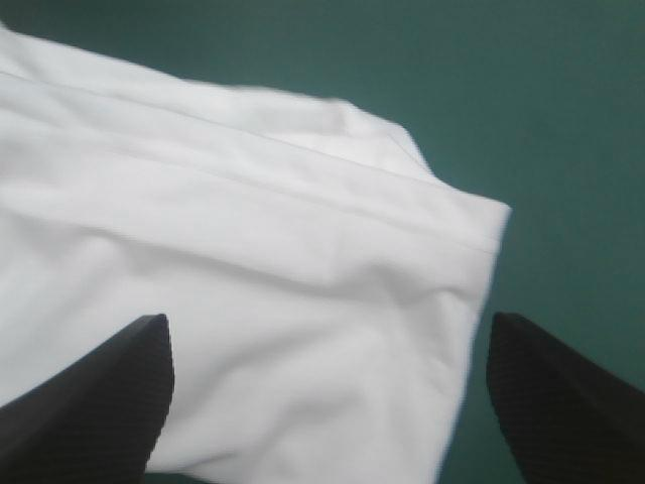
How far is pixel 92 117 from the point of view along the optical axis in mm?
266

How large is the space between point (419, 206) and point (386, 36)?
88 mm

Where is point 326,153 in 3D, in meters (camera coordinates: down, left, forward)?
(-0.034, -0.002, 0.258)

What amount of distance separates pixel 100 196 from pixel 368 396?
0.177 m

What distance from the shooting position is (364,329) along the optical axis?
25.9 centimetres

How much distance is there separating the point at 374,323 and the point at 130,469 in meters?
0.171

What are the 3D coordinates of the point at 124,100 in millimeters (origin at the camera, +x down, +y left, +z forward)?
(-62, 104, 264)

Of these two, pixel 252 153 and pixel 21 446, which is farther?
pixel 252 153

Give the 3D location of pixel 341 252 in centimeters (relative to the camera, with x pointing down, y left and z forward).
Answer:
(1.8, -1.0, 25.9)

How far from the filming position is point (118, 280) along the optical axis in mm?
268

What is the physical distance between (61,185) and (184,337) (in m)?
0.105

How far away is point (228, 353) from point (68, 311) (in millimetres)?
90

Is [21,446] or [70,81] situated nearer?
[21,446]

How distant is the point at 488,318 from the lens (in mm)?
252

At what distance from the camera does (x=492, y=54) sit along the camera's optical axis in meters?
0.254

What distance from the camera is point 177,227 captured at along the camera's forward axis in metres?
0.265

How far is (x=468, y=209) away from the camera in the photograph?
0.254 m

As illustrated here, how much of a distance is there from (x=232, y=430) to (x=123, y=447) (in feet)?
0.593

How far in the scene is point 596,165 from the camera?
0.248 metres

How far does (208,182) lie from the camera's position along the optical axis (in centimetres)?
26.3

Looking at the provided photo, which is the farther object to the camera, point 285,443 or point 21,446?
point 285,443
